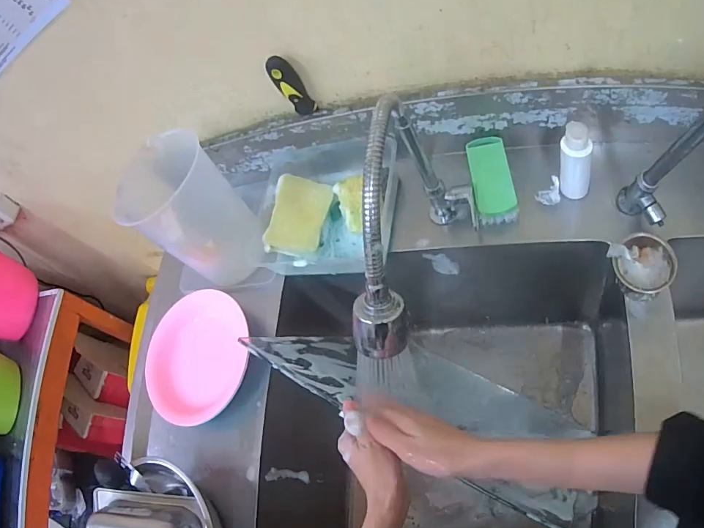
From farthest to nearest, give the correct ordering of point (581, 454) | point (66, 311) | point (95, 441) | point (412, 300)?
point (95, 441)
point (66, 311)
point (412, 300)
point (581, 454)

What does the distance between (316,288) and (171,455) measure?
0.34 m

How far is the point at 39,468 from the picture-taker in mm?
794

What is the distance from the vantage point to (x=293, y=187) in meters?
0.64

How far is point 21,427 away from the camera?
82.9 cm

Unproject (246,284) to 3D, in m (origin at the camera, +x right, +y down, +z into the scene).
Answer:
(-0.161, 0.029, 0.678)

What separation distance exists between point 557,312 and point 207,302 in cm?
59.9

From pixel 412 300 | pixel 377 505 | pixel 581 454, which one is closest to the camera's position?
pixel 581 454

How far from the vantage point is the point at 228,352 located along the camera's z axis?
1.965 feet

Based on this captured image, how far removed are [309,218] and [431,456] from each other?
0.38m

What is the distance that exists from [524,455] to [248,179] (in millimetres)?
602

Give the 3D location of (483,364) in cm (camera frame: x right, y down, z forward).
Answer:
(24.0, 18.4, 79.1)

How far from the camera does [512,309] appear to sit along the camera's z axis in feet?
2.62

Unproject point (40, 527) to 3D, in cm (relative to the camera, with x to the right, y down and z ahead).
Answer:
(-78.6, 58.3, 75.0)

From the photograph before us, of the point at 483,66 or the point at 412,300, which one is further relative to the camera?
the point at 412,300

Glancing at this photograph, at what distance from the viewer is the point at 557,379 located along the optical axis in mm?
727

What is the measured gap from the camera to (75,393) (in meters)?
1.25

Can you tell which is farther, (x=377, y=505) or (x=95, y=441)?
(x=95, y=441)

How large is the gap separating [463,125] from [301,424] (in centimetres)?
49.9

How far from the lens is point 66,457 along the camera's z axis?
161.5 centimetres

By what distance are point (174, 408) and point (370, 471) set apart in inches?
13.83

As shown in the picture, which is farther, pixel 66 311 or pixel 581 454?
pixel 66 311

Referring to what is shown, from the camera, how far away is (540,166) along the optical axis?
0.58 m
